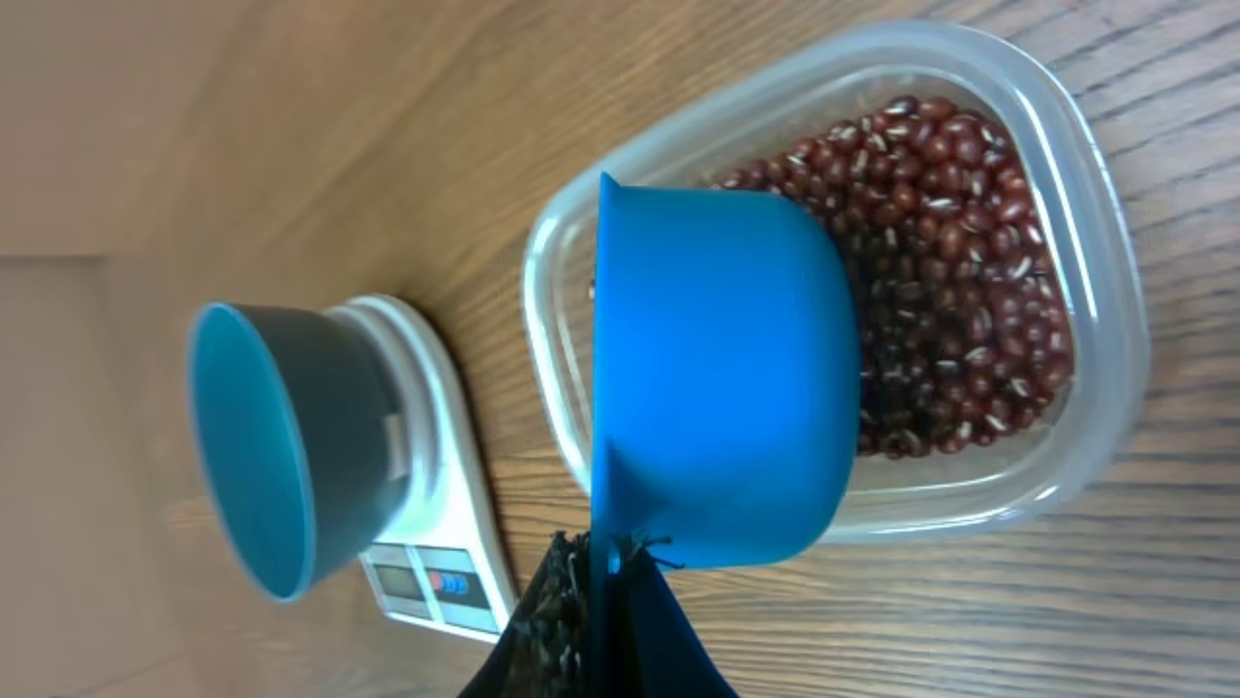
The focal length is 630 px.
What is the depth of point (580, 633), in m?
0.07
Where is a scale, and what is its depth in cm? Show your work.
Pixel: (433, 561)
Edge pixels: (366, 295), (452, 634)
Size in the image = √((452 - 366)² + (634 - 295)²) = 350 px
Real size ≈ 21.8 cm
Depth = focal length · real size / size in the image = 630 · 21.8 / 350 = 39.2 cm
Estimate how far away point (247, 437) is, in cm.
40.9
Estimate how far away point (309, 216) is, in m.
0.47
